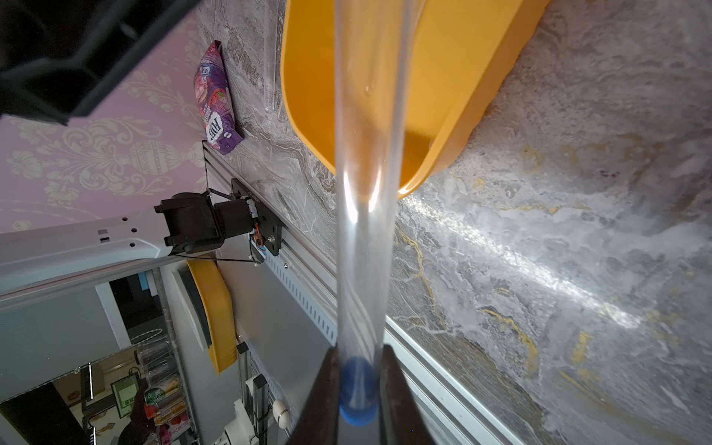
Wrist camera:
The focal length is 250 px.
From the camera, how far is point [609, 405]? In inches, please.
Around 6.0 in.
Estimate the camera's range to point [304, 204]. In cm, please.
Around 35.8 cm.
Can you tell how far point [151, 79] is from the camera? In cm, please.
Around 54.3 cm.
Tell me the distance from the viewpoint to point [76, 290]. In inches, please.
Around 23.6 in.
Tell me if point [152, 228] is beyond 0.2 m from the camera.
Yes.
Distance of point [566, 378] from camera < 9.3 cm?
No.
